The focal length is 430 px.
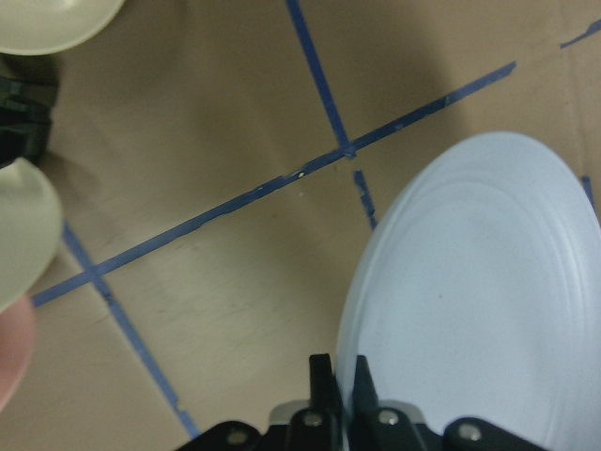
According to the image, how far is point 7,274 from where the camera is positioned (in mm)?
332

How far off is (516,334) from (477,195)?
80 mm

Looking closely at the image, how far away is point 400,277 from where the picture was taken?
221 millimetres

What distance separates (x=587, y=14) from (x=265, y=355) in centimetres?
42.8

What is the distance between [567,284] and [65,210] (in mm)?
339

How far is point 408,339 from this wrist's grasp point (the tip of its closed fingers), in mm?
70

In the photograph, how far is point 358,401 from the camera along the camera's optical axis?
12.5cm

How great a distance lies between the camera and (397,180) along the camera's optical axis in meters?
0.39

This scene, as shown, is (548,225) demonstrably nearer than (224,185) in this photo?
Yes

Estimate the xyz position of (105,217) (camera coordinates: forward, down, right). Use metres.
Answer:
(0.339, -0.006, -0.155)

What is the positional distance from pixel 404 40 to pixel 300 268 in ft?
0.70

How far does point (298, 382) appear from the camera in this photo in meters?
0.43

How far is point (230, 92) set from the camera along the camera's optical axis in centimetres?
33.6

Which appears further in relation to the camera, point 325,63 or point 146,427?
point 146,427

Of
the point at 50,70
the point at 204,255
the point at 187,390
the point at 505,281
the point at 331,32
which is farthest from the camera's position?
the point at 187,390

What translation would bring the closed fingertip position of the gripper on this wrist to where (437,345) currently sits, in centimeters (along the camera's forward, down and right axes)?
(6.3, 0.3, 5.6)

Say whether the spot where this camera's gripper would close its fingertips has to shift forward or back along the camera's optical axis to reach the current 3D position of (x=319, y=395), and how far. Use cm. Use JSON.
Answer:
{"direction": "back", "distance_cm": 3.1}

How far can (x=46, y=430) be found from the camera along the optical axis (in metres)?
0.38

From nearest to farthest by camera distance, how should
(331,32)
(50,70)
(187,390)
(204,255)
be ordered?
(50,70)
(331,32)
(204,255)
(187,390)

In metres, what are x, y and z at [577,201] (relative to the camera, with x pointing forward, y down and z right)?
(0.231, -0.012, 0.145)

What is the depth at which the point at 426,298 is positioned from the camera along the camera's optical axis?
223mm

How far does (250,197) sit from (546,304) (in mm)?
228

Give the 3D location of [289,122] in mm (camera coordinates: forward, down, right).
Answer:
(354, -83, -12)

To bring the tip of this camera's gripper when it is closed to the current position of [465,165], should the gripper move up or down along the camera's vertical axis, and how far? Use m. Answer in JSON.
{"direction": "up", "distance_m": 0.088}

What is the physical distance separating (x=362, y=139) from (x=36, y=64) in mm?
250

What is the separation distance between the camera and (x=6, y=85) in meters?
0.28
